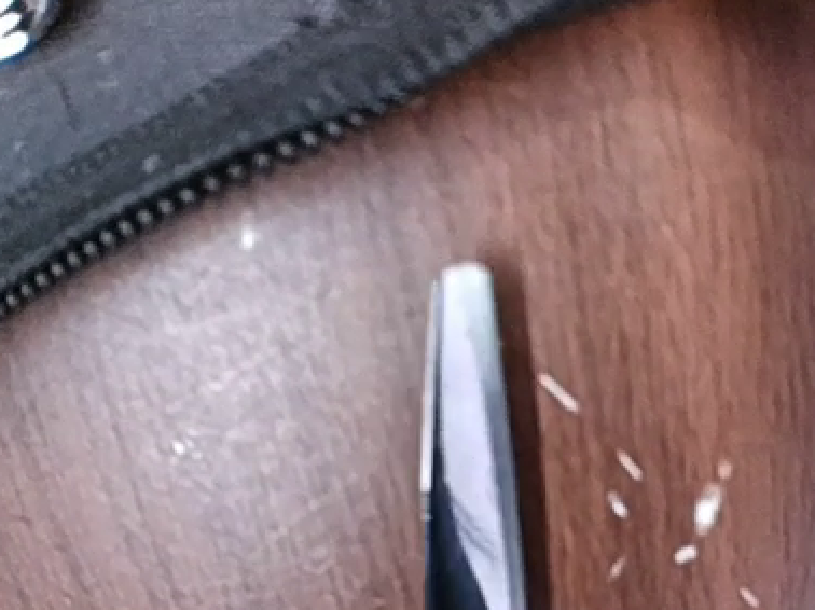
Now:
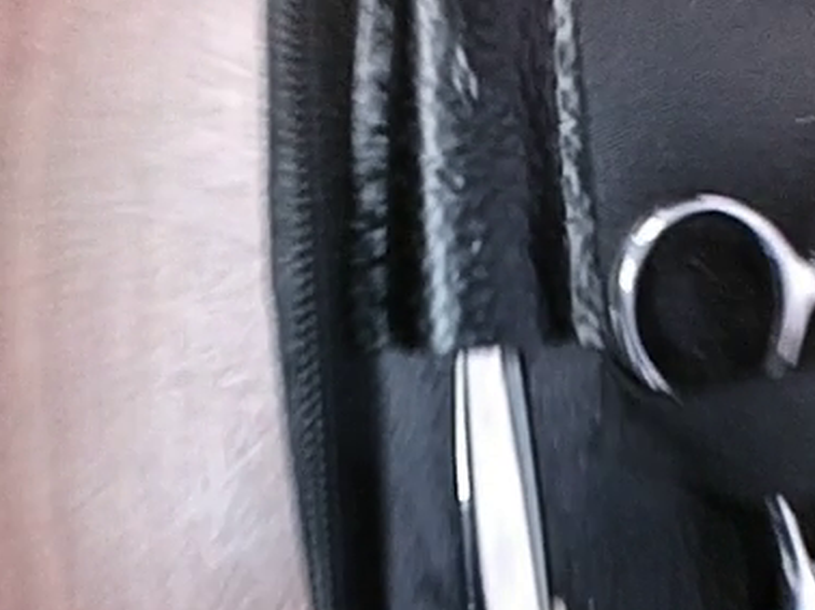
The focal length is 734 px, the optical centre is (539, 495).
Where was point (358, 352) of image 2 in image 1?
moved
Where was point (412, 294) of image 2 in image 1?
moved
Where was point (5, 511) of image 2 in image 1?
out of view
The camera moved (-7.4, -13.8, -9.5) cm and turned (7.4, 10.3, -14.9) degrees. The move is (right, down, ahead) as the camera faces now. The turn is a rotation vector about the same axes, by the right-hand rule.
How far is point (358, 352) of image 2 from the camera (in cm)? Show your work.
Same point in image 1: it moved, so can't triangulate
Depth ≈ 8.4 cm
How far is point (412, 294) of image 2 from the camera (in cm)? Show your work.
Same point in image 1: it moved, so can't triangulate
Depth ≈ 8.1 cm
